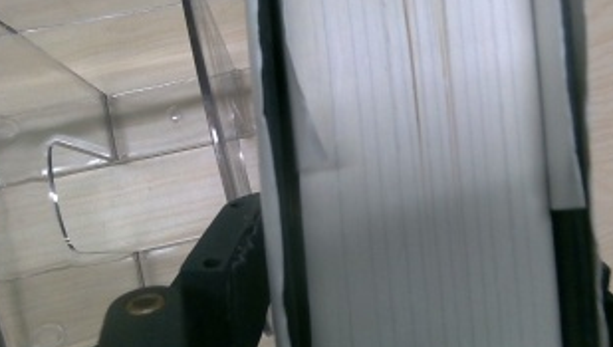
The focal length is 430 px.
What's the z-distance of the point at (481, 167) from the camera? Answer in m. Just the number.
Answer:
0.064
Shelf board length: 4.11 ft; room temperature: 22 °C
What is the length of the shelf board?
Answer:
4.11 ft
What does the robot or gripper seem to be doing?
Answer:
Gripping or moving a thick object
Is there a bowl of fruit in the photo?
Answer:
No
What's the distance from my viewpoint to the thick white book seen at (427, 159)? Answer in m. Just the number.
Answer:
0.065
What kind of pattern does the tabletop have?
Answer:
Light wood grain
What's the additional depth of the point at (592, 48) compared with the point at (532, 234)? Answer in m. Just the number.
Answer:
0.220
